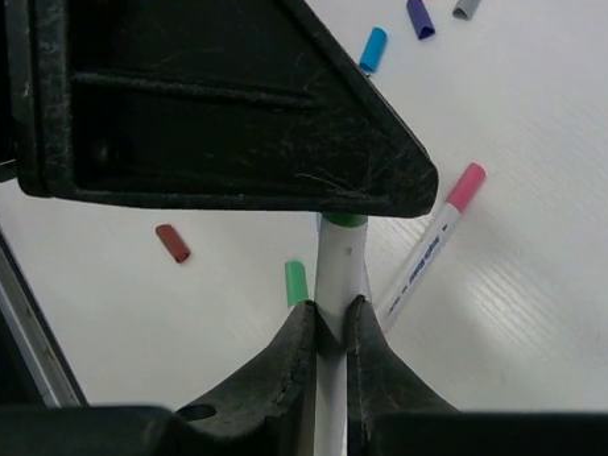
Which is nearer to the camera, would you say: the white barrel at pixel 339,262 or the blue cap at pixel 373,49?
the white barrel
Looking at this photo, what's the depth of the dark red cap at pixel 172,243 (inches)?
15.1 inches
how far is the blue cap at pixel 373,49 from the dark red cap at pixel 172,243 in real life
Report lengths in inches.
7.8 inches
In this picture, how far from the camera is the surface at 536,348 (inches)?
10.6 inches
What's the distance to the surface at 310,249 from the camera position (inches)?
13.5 inches
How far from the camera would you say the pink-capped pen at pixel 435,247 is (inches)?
12.2 inches
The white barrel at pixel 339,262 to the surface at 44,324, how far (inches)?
13.6 inches
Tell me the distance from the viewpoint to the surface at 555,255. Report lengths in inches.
11.1 inches
